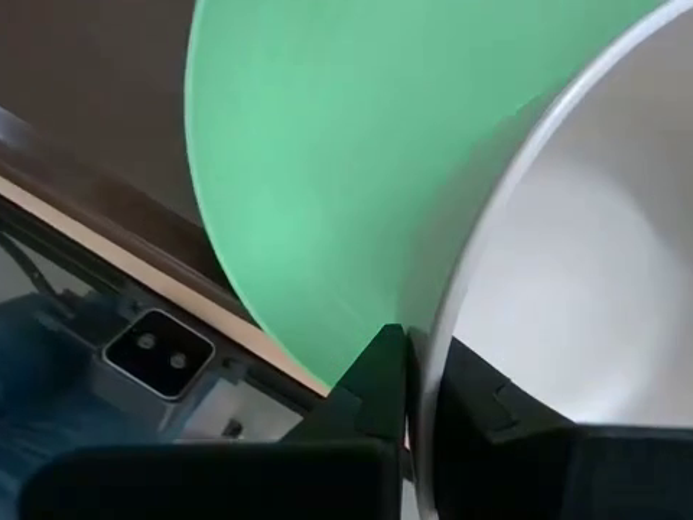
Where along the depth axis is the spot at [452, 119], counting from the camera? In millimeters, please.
181

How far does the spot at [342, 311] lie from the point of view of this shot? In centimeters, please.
21.8

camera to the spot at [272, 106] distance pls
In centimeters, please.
18.1

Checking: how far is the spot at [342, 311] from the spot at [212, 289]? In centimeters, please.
7.0

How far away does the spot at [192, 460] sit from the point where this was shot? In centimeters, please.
3.4

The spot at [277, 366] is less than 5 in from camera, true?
nope

